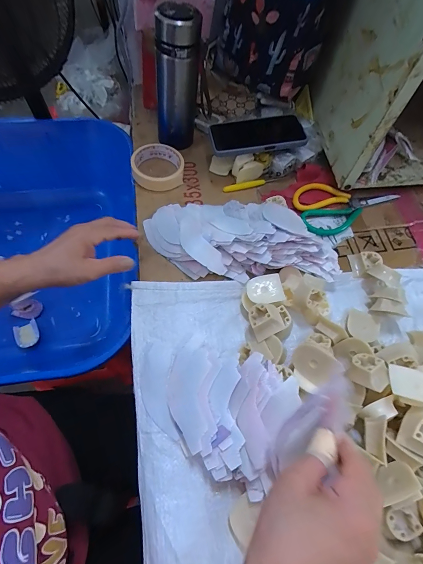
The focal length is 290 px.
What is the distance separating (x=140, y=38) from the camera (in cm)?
52.0

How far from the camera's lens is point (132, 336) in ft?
1.288

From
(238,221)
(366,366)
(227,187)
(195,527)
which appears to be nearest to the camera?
(195,527)

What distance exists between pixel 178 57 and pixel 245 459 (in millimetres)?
538

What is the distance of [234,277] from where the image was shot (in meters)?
0.444

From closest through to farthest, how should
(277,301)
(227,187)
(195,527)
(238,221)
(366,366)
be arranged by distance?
1. (195,527)
2. (366,366)
3. (277,301)
4. (238,221)
5. (227,187)

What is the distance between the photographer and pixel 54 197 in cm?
75.4

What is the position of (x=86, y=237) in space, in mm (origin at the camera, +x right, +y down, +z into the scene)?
(-158, -56, 362)

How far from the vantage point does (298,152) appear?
1.711 feet

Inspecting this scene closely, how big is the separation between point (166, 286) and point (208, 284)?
0.205 feet

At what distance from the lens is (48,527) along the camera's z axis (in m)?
0.232

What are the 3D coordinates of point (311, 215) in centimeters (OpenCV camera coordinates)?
(17.2, -11.4, 50.3)

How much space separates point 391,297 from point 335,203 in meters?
0.194

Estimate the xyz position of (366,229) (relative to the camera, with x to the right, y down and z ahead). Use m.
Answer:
(0.265, -0.089, 0.502)

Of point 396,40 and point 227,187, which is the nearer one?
point 396,40

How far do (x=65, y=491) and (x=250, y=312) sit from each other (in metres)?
0.285

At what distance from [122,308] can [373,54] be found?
0.602 metres

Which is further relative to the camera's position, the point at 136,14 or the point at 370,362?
the point at 136,14

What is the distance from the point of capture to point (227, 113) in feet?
1.926

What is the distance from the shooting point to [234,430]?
1.045 feet

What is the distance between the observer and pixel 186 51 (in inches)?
16.60

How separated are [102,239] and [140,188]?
0.176m

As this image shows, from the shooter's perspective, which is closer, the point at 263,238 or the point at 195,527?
the point at 195,527
